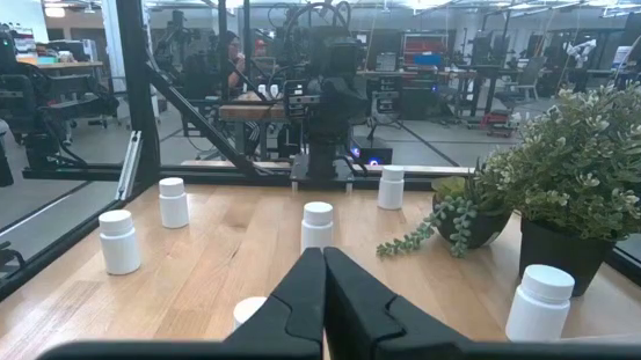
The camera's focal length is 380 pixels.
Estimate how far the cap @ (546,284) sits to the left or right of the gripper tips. 0.211 m right.
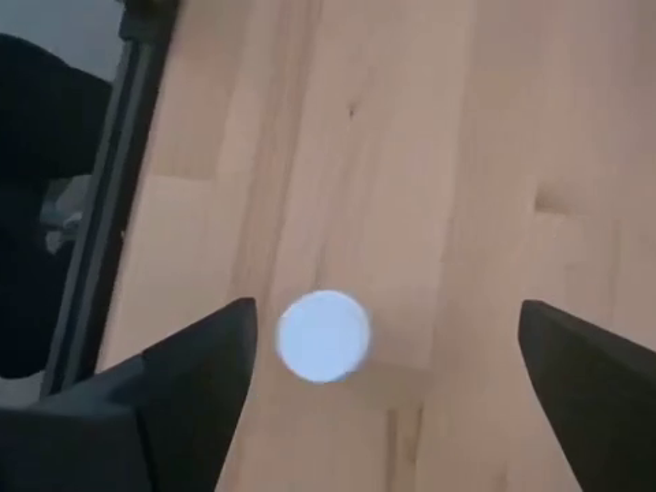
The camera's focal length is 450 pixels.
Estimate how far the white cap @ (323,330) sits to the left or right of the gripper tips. 0.020 m left.
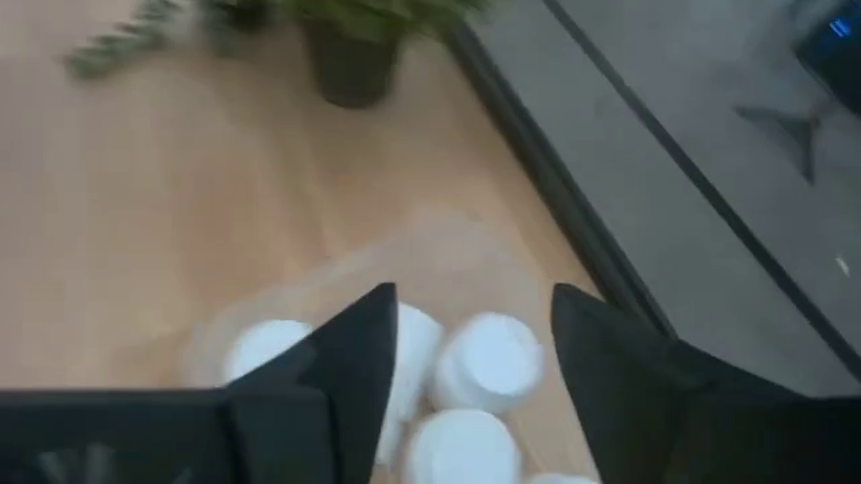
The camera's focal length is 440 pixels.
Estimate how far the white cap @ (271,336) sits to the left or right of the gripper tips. 0.076 m left.
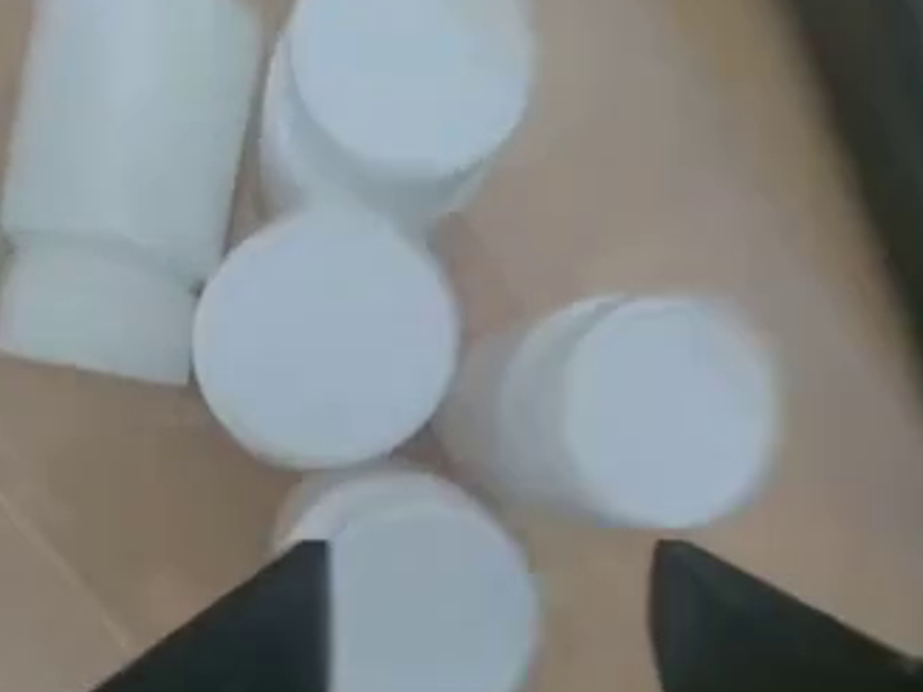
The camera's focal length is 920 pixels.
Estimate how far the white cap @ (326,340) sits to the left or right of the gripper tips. 0.020 m left.
